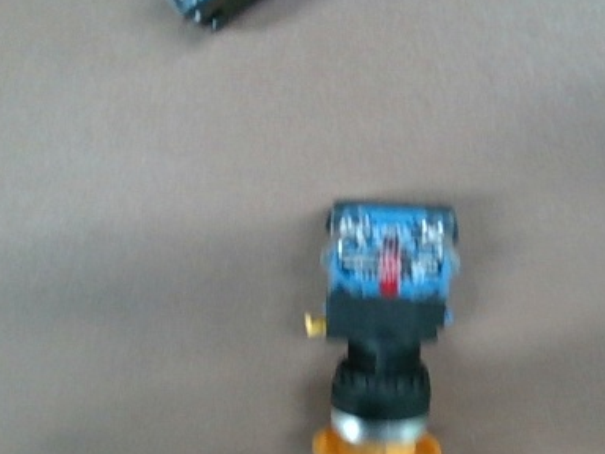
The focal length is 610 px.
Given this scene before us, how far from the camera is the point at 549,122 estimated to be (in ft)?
0.577

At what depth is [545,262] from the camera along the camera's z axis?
18.1cm

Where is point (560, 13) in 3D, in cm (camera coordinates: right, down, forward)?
(7.4, -6.1, 17.2)

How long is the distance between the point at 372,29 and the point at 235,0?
0.040m

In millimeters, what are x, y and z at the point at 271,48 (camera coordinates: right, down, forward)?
(-9, -53, 186)

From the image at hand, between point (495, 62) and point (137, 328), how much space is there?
14.1cm

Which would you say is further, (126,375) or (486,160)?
(126,375)

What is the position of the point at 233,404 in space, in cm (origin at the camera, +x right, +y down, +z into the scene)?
(-2.3, 6.0, 20.4)

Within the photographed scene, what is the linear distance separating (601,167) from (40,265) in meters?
0.181

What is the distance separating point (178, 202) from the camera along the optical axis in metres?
0.198

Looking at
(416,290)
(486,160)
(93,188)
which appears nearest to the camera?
(416,290)

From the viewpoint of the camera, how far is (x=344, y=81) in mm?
185

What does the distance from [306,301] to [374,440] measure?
5.0cm

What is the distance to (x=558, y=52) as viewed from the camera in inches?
6.81

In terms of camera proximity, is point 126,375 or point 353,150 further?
point 126,375

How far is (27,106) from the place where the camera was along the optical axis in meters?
0.202

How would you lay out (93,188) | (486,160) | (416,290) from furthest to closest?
(93,188) → (486,160) → (416,290)

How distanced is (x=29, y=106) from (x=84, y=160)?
0.91 inches

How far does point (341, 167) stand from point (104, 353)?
10.1 centimetres

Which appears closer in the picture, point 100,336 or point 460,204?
point 460,204

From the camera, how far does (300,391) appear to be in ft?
0.656

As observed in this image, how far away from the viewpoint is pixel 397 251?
16.0cm

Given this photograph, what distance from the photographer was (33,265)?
21.0 centimetres
